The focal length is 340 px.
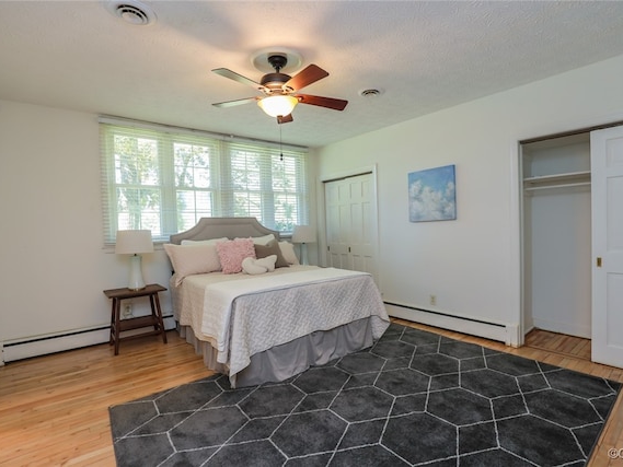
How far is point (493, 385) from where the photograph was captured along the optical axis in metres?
2.46

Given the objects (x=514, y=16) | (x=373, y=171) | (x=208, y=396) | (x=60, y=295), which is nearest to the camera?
(x=514, y=16)

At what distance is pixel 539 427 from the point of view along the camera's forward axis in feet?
6.37

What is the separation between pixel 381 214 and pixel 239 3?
10.3 feet

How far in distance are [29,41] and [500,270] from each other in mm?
4228

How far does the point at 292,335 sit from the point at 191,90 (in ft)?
7.73

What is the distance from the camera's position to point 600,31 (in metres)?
2.20

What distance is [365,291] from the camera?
11.0 feet

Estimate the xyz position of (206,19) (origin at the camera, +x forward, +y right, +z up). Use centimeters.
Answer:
(205, -62, 128)

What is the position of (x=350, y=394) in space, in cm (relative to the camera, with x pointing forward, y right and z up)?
(244, 29, -117)

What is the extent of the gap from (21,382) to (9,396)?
0.93 feet

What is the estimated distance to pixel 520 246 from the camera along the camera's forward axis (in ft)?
10.5

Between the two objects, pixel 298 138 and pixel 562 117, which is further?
pixel 298 138

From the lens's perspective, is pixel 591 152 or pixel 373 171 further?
pixel 373 171

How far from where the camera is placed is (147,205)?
13.5ft

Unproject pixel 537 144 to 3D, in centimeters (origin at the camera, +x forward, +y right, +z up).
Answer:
(344, 237, 93)

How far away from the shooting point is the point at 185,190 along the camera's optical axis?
436 cm

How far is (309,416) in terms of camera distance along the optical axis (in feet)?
7.18

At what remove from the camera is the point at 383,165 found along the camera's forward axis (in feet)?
14.6

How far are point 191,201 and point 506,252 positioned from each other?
12.1 ft

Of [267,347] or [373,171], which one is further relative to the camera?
[373,171]

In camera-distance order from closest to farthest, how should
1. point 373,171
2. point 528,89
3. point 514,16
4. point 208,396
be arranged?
point 514,16, point 208,396, point 528,89, point 373,171

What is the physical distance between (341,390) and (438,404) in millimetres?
684
